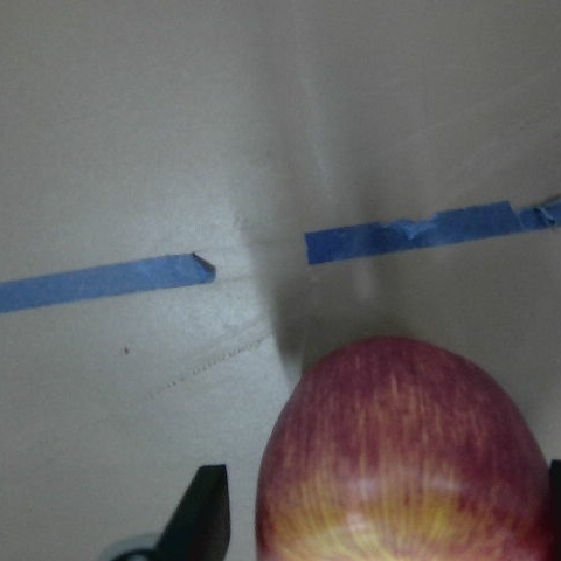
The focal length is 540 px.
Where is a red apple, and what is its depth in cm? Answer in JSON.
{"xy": [401, 458], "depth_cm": 12.4}
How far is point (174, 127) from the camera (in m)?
0.150
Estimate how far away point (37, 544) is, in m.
0.209
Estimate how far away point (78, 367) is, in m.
0.179
